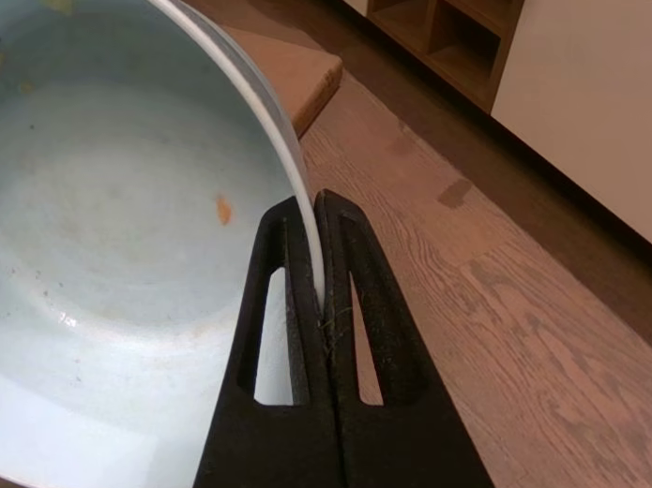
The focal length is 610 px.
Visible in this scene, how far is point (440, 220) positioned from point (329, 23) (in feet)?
2.132

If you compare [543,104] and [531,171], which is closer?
[543,104]

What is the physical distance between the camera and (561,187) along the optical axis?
3.740 ft

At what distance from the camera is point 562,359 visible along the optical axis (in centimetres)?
92.1

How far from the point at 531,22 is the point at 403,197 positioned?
34.7 cm

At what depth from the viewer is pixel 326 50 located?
1381 millimetres

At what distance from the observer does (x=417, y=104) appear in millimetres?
1277

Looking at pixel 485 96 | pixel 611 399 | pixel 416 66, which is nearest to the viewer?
pixel 611 399

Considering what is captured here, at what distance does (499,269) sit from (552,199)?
19.9 centimetres

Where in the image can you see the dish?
[17, 207]

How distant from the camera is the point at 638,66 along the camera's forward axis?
0.828 metres

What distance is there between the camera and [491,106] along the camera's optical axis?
1086 millimetres

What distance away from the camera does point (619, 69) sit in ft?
2.799

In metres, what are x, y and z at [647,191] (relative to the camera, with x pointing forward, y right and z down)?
(0.912, 0.457, -0.076)

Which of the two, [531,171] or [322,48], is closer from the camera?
[531,171]

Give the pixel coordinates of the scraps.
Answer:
(223,210)

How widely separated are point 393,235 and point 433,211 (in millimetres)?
101

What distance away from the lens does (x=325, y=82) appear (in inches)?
47.73

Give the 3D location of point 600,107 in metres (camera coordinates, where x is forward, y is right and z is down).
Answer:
(0.907, 0.391, -0.198)
